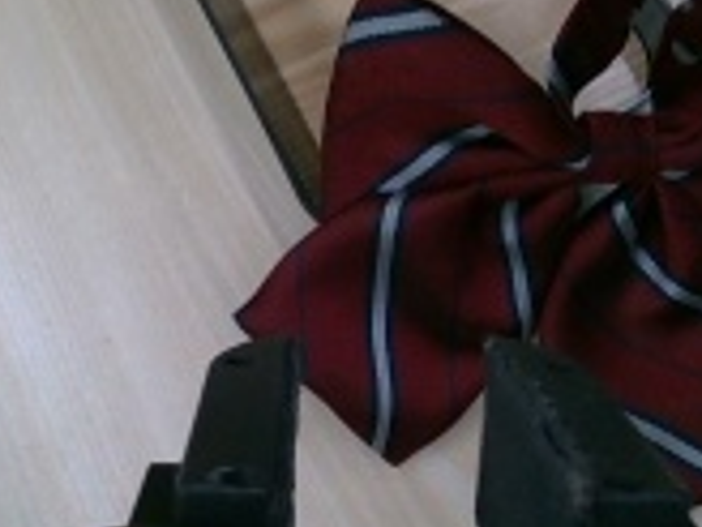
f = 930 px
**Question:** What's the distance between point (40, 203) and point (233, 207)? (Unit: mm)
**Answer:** 56 mm

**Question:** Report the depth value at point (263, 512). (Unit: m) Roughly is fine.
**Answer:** 0.07 m

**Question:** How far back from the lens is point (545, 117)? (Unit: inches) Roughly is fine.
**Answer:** 8 in

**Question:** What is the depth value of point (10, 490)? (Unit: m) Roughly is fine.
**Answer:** 0.25 m

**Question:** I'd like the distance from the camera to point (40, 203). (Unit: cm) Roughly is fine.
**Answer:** 26 cm

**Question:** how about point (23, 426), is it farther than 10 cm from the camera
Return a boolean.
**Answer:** true

